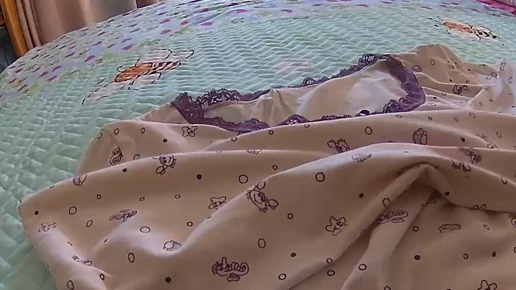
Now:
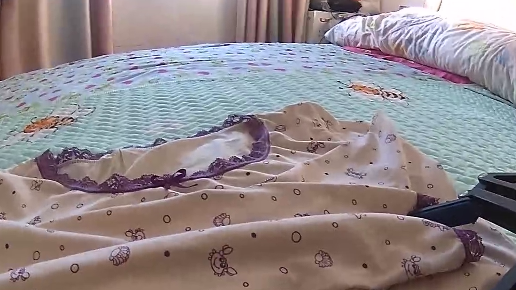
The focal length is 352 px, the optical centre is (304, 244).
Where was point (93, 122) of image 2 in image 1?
[202, 64]
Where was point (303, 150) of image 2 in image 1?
[451, 92]
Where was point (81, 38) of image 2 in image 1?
out of view
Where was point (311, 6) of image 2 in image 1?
out of view
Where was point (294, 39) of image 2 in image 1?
out of view
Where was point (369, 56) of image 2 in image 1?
out of view
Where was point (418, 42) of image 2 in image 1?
out of view
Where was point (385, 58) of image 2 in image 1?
out of view
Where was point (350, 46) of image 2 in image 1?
out of view
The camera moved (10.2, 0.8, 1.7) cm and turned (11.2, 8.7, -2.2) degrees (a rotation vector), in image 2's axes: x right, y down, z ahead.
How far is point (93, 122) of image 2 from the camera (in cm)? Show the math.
In image 1: (202, 64)
Lens distortion: too large to triangulate
Estimated depth ≈ 39.4 cm
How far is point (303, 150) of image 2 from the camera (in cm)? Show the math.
In image 1: (451, 92)
Lens distortion: too large to triangulate
Estimated depth ≈ 33.5 cm
